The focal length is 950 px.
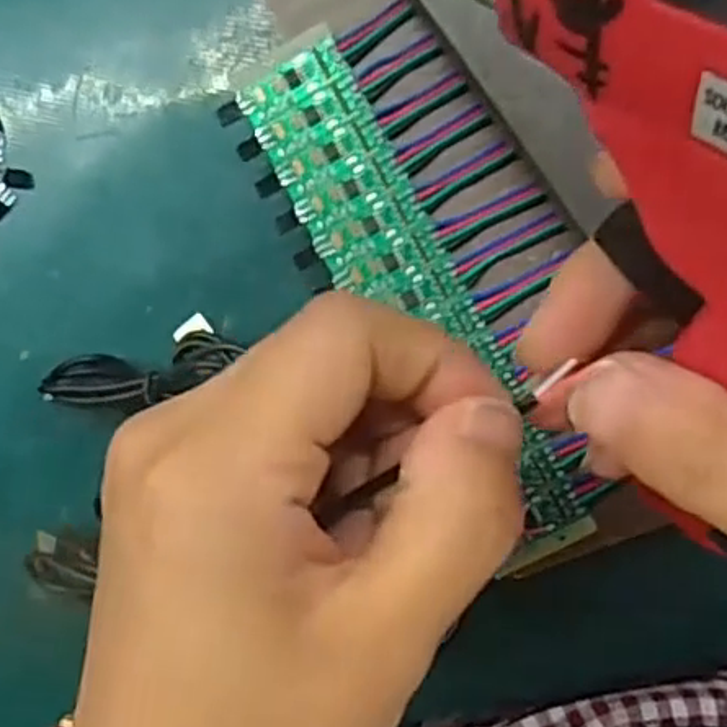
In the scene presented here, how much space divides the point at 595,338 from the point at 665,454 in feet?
0.084

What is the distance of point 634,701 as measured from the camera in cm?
33.8

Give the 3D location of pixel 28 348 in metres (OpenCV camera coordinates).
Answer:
(-0.115, -0.005, 0.322)

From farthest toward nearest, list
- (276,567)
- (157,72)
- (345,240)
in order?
1. (157,72)
2. (345,240)
3. (276,567)

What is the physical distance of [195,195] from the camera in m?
0.318

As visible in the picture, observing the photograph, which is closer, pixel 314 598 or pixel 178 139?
pixel 314 598

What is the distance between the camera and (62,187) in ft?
1.044

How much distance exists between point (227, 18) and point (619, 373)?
0.673ft

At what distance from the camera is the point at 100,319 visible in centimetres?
32.0

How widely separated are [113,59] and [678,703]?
29.6 centimetres

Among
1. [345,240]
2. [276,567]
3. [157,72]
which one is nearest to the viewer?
[276,567]

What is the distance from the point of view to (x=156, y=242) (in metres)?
0.320

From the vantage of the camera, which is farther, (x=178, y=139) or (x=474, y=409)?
(x=178, y=139)

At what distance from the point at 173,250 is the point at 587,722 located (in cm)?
22.2

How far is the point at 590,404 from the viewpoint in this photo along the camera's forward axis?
0.175 meters

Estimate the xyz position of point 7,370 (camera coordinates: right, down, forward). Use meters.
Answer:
(-0.123, 0.002, 0.323)

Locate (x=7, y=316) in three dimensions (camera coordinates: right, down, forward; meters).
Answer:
(-0.122, -0.016, 0.321)

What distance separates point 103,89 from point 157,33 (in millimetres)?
26

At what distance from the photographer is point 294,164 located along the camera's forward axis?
27.7 centimetres

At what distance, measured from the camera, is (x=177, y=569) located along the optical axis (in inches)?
6.03

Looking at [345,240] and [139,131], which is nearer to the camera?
[345,240]

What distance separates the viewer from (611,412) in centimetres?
17.3
